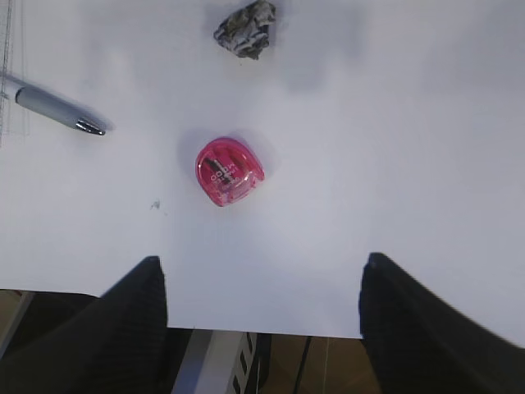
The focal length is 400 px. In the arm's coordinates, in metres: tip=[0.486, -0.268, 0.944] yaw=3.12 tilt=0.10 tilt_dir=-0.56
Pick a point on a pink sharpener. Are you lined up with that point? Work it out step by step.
Pink sharpener: at (228, 171)
Spot straight below the gripper: (274, 136)
Gap right in the image ≈ -0.028 m
Gap up in the image ≈ -0.019 m
Image right, in the arm's axes = (cos(yaw), sin(yaw)) = (cos(3.12), sin(3.12)) = (-1.000, 0.022)
Image up, in the arm's axes = (-sin(yaw), cos(yaw)) = (-0.022, -1.000)
Move = gap right × image right + gap up × image up = -0.028 × (-1.000, 0.022) + (-0.019) × (-0.022, -1.000) = (0.028, 0.018) m
Target = tip + move = (0.486, -0.268) + (0.028, 0.018) = (0.514, -0.250) m
Distance to move = √(0.028² + 0.018²) = 0.033 m
Lined up (within 0.02 m)? 0.033 ≥ 0.02, so no
